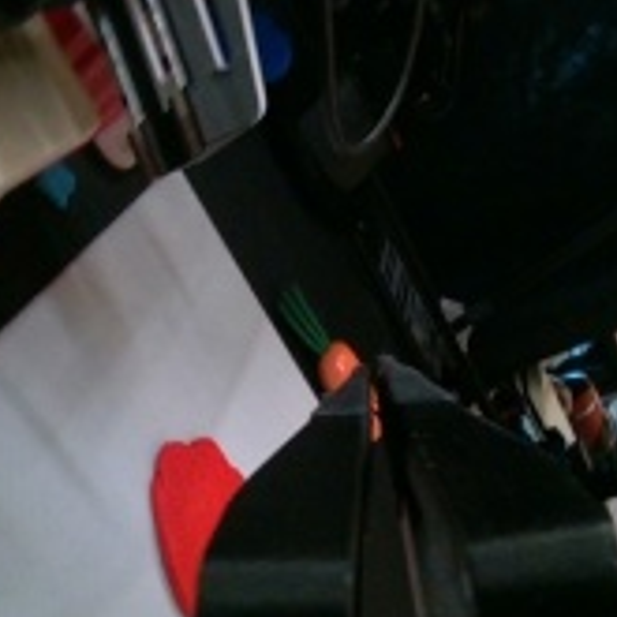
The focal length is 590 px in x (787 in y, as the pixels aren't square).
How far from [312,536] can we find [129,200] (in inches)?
13.75

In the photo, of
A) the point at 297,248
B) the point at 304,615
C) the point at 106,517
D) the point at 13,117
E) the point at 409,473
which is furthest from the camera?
the point at 297,248

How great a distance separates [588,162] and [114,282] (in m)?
0.608

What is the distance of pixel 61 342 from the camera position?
12.61 inches

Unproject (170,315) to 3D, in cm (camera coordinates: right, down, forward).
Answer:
(-8.9, 0.3, 39.0)

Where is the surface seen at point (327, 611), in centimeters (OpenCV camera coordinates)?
(0.2, 2.8, 7.2)

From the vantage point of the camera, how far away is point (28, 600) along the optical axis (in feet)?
0.847

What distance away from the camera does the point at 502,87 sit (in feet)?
2.363

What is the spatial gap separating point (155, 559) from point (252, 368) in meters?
0.143

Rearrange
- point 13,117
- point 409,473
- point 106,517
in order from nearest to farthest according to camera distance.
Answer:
point 409,473 → point 13,117 → point 106,517

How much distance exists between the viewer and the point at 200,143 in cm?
22.7

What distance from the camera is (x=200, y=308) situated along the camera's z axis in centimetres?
41.5

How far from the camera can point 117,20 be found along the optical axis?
0.699ft

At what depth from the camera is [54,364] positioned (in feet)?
1.025

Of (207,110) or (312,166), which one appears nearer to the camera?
(207,110)

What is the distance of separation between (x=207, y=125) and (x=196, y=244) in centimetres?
21.2

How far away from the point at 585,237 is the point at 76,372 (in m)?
0.644

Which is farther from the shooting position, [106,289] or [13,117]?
[106,289]

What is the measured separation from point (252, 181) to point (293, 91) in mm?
116

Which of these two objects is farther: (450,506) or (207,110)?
(207,110)

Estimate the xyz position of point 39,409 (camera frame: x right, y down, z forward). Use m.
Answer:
(-0.130, 0.037, 0.297)

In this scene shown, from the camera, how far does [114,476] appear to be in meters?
0.314

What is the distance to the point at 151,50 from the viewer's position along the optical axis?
0.216 meters
